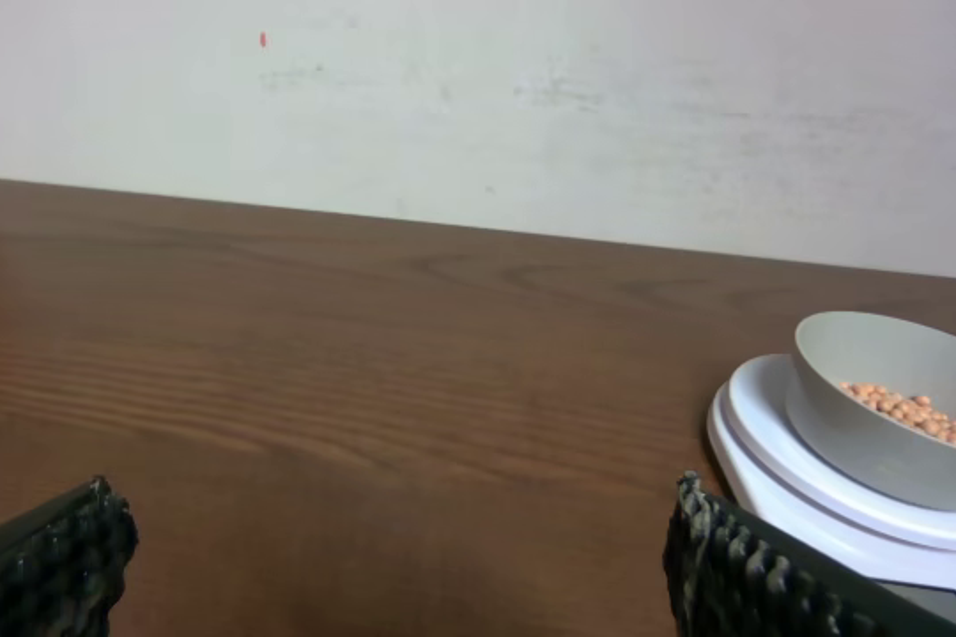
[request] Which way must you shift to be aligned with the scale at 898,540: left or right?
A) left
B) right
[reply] B
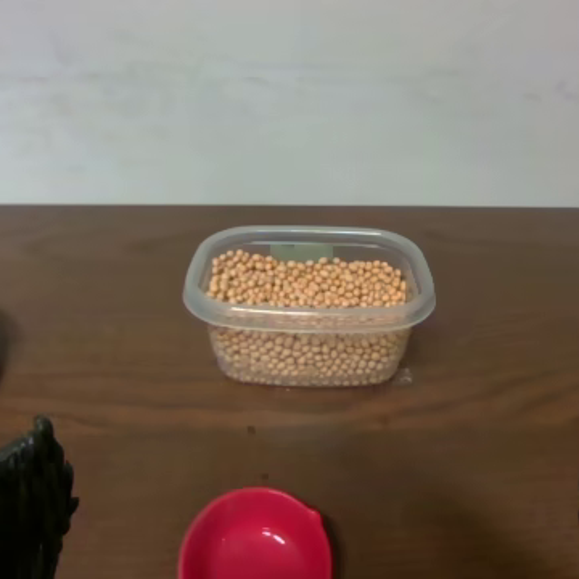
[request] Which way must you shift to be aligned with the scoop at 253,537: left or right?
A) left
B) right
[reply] A
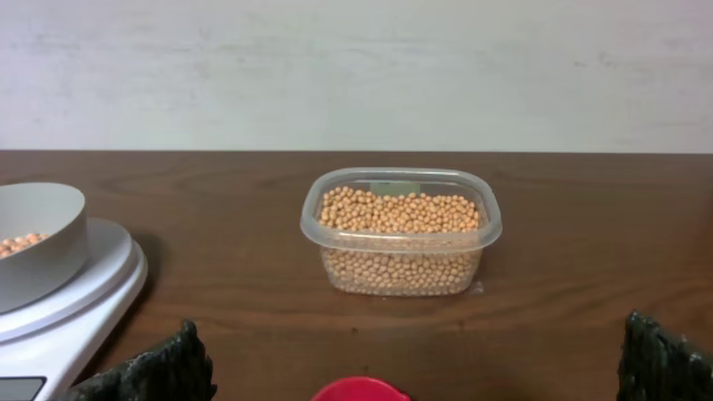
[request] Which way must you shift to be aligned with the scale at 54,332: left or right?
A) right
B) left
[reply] B
